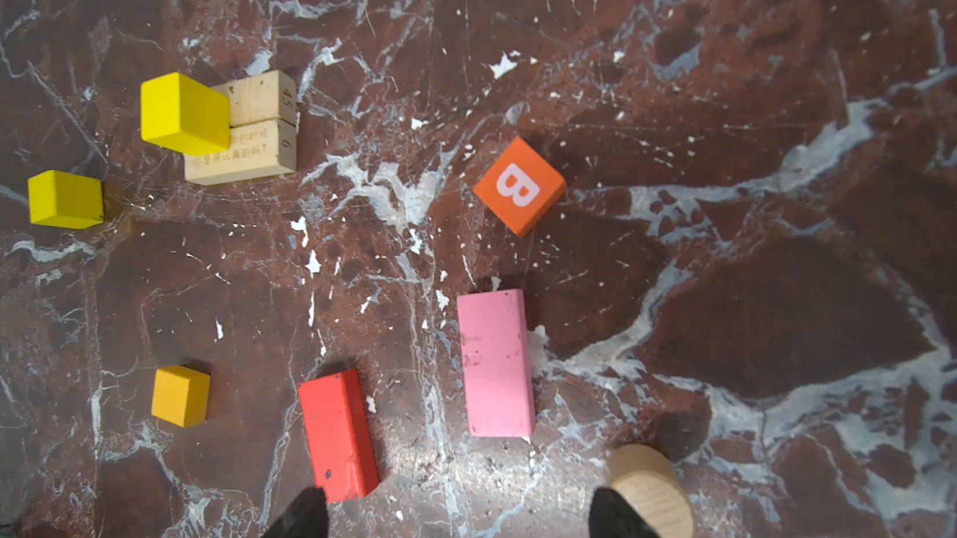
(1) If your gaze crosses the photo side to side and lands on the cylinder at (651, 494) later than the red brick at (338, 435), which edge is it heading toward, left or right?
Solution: right
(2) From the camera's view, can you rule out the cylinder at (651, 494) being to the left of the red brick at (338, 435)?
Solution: yes
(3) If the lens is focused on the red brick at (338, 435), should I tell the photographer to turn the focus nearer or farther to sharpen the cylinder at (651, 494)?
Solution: nearer
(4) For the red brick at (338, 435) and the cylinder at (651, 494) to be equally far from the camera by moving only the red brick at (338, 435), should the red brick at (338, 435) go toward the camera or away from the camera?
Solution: toward the camera
